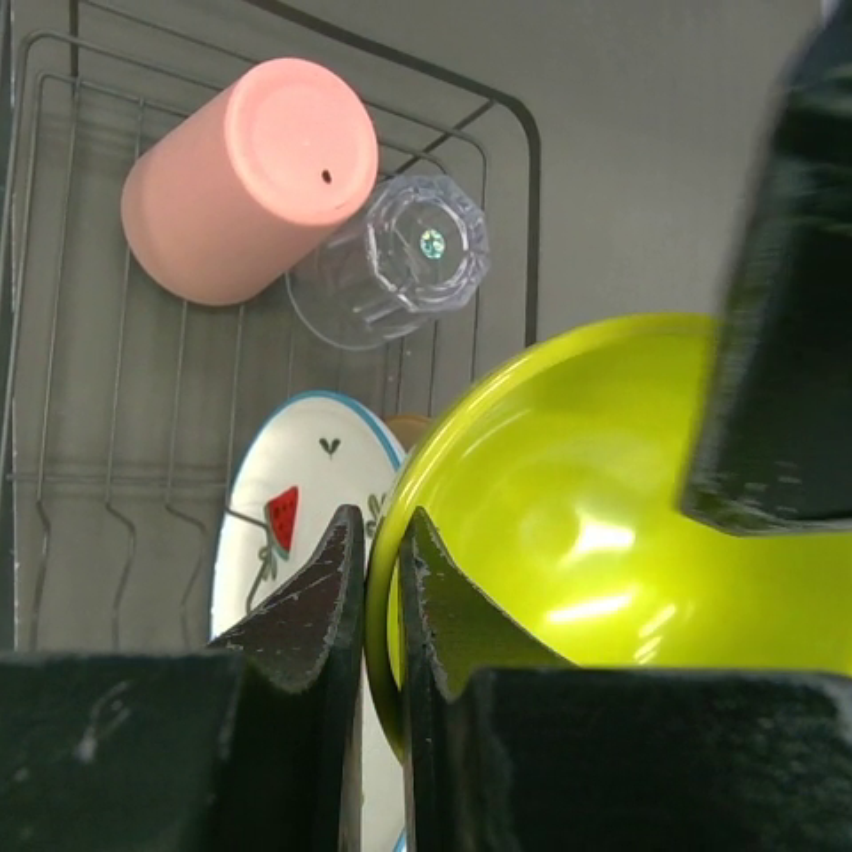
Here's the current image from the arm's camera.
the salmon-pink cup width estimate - 6.5 centimetres.
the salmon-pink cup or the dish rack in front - The salmon-pink cup.
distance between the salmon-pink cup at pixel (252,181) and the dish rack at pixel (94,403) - 17.1 centimetres.
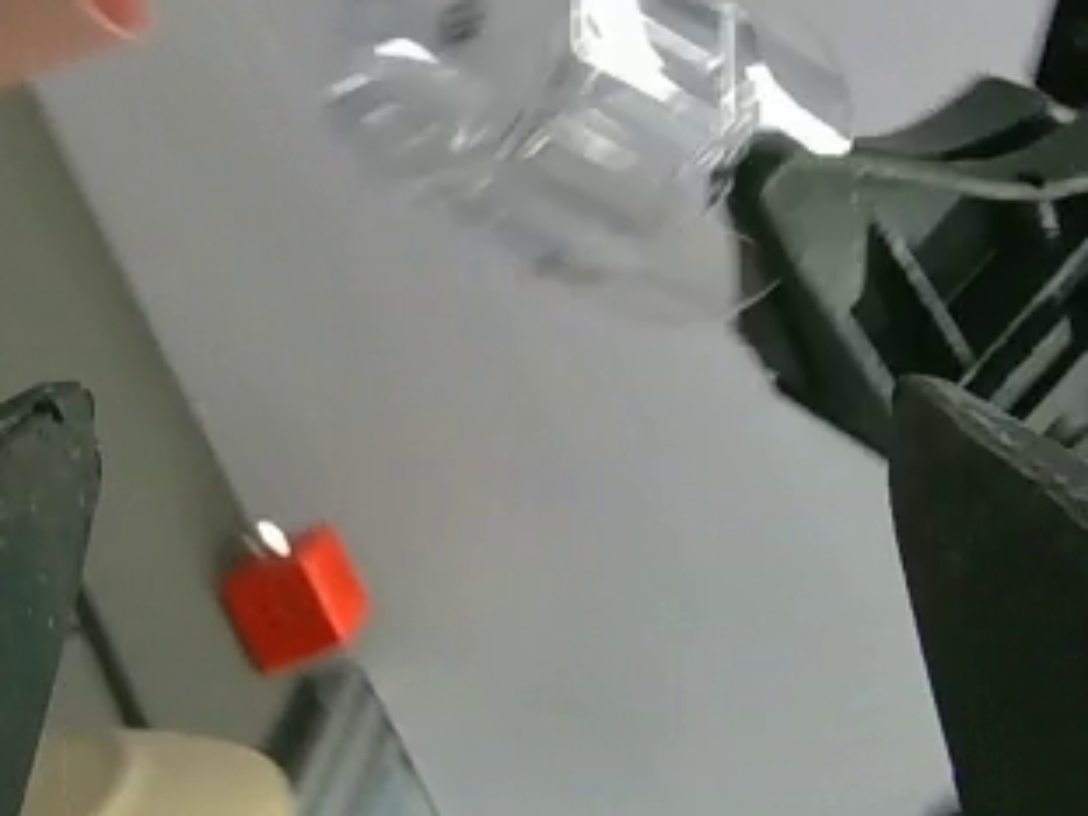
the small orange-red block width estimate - 8.0 centimetres.
